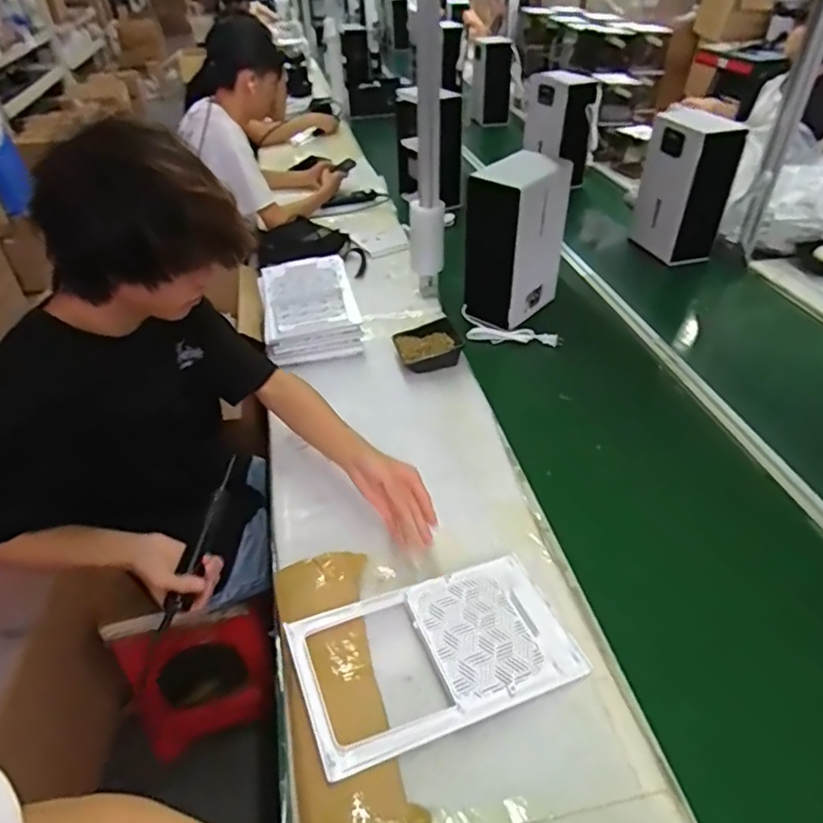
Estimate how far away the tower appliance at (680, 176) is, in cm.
162.2
